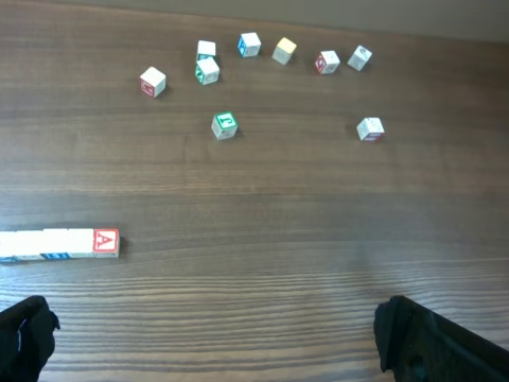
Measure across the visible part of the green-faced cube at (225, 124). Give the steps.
True span ~ 4.1 cm
Opposite edges: (212, 129), (236, 121)
Apparent span = sqrt((236 - 212)**2 + (129 - 121)**2) = 25 px
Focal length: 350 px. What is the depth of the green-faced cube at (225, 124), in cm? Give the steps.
Distance = focal length * true span / apparent span = 350 * 4.1 / 25 = 57.4 cm
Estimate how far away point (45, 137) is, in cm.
50.6
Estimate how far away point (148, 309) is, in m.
0.44
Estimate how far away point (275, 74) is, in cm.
63.9
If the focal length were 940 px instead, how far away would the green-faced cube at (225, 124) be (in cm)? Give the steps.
Distance = focal length * true span / apparent span = 940 * 4.1 / 25 = 154.2 cm
